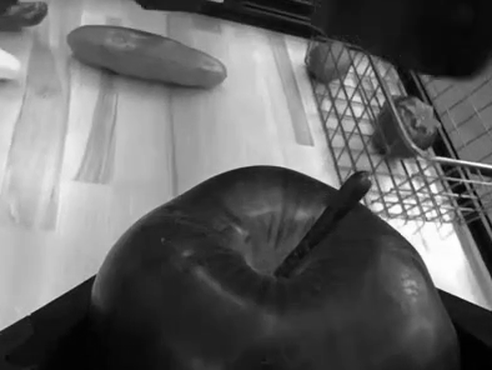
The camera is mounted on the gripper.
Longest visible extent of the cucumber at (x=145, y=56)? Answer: I'd say 16.6 cm.
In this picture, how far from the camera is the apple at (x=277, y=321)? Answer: About 5.7 cm.
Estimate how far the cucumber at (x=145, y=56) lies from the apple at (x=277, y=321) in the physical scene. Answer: Best guess: 39.9 cm.
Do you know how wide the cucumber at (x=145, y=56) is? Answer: I'd estimate 4.8 cm.
